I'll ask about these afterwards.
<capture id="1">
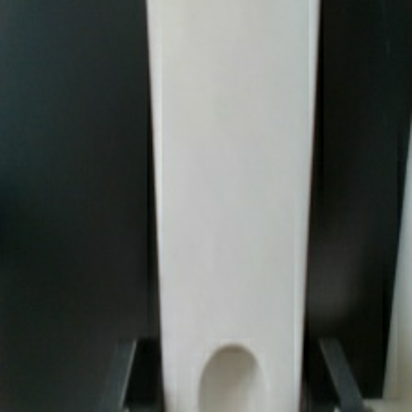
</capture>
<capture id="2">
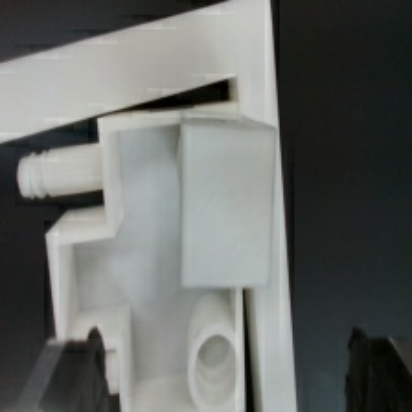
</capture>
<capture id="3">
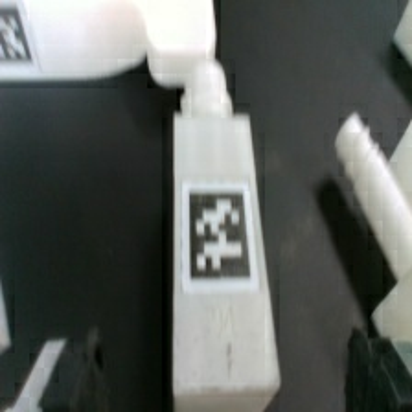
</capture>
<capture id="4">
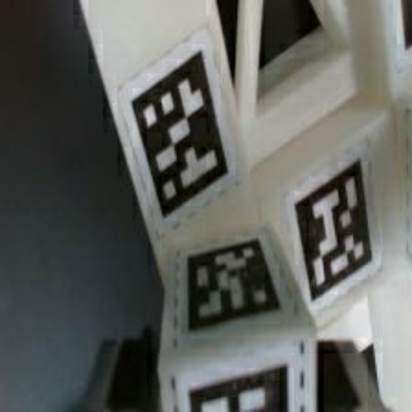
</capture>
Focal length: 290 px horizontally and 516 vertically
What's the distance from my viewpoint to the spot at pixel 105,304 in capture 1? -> 3.8 inches
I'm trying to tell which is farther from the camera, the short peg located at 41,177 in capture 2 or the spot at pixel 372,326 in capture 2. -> The spot at pixel 372,326 in capture 2
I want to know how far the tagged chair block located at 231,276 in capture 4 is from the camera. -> 2.8 inches
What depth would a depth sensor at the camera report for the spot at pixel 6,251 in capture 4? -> 6.2 inches
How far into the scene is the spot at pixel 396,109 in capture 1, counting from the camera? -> 3.4 inches
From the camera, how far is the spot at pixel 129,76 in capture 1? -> 3.3 inches
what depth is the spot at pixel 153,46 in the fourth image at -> 2.9 inches
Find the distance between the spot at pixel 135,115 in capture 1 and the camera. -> 3.4 inches
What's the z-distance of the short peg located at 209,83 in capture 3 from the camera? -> 5.0 inches
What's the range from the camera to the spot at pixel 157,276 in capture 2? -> 7.3 inches
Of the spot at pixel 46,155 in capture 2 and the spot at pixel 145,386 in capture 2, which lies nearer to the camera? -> The spot at pixel 46,155 in capture 2
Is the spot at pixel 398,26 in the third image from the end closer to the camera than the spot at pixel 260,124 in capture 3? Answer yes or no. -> No
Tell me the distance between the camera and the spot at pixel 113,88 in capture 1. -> 3.3 inches
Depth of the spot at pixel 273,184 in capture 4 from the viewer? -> 3.4 inches
